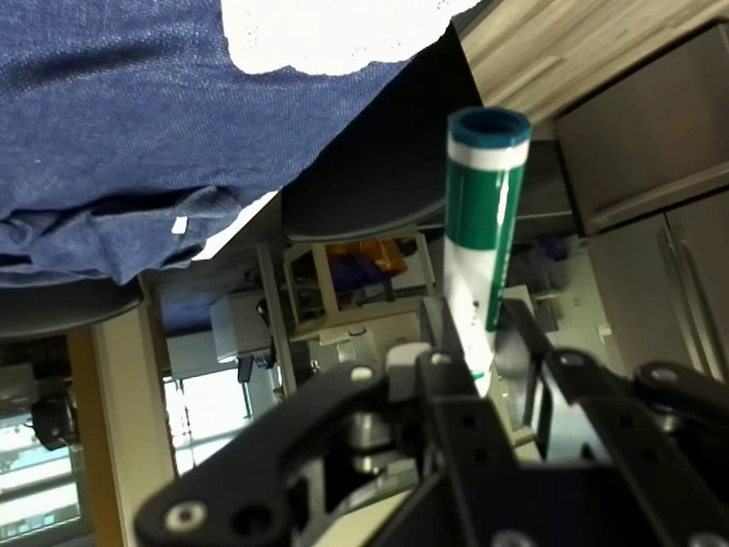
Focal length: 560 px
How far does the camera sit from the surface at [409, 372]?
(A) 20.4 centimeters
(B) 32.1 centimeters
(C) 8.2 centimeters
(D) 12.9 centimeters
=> D
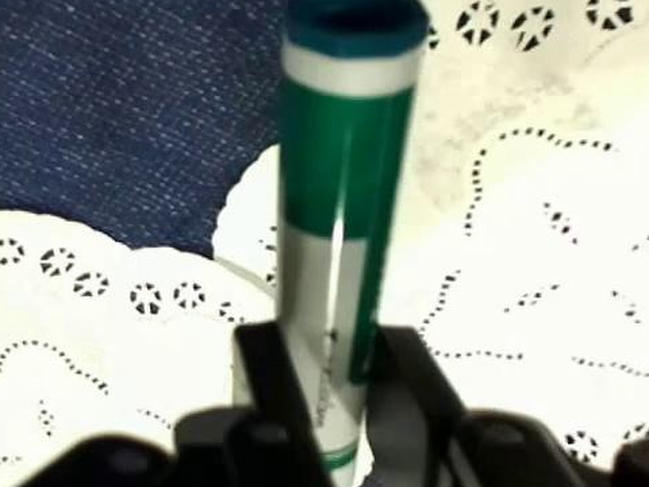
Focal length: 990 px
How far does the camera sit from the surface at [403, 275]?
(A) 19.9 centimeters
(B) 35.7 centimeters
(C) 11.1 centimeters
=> B
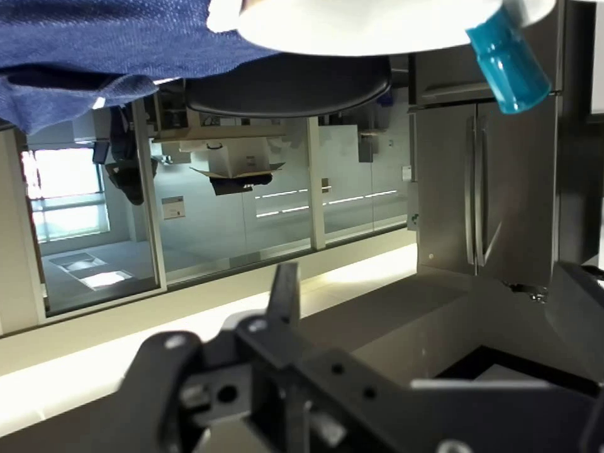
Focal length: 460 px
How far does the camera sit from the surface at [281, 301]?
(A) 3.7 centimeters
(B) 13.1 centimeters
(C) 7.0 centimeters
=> B
